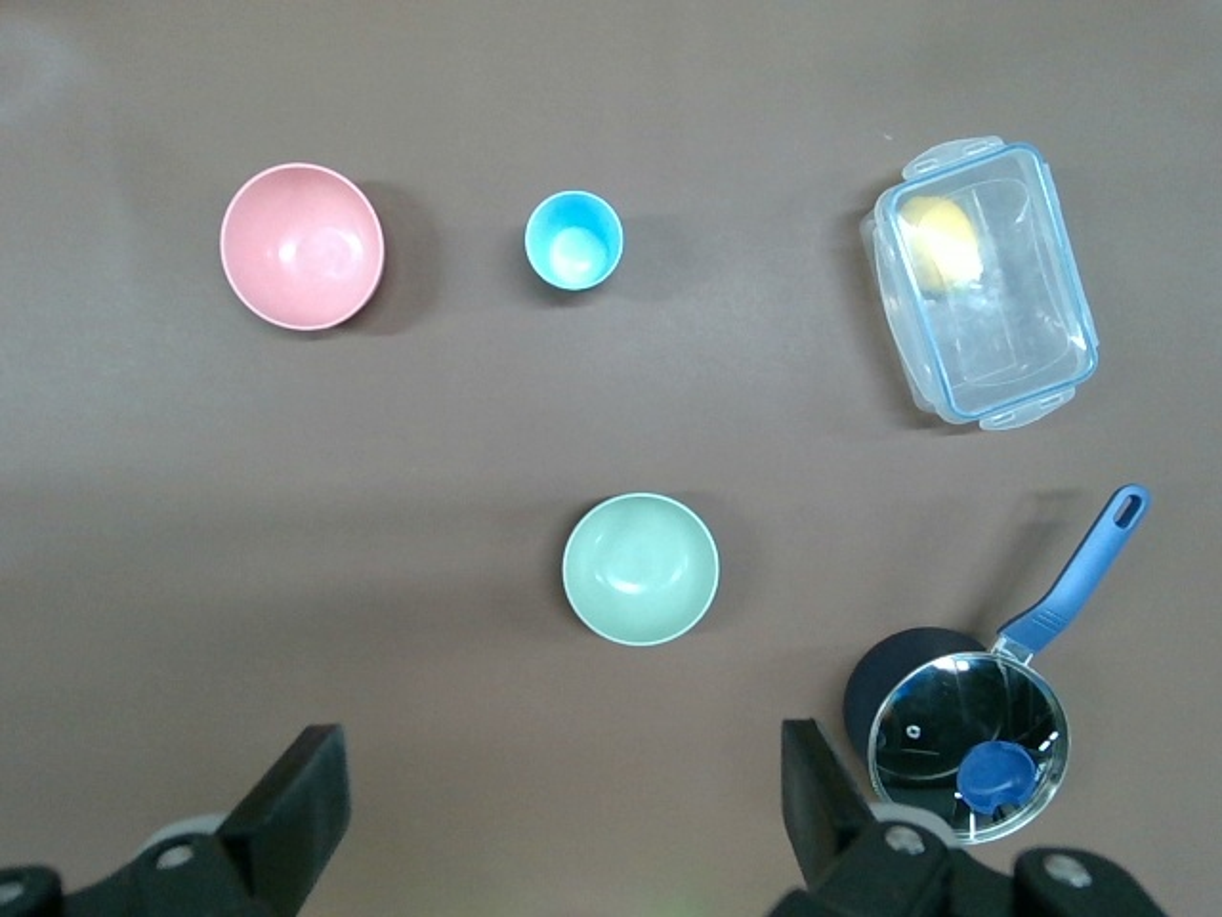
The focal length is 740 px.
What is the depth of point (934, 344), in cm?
59.4
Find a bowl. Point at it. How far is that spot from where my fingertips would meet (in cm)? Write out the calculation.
Where the fingertips would meet: at (567, 730), depth ≈ 16.4 cm
Bowl: at (302, 247), depth ≈ 65.0 cm
Forward = object depth - fingertip depth = 65.0 - 16.4 = 48.6 cm
Right of the fingertips ≈ -26.6 cm
Down from the fingertips ≈ -24.9 cm
Total distance = √(forward² + right² + down²) = √(48.6² + (-26.6)² + (-24.9)²) = 60.7 cm
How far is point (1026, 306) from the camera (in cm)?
62.2
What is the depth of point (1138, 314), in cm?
66.2
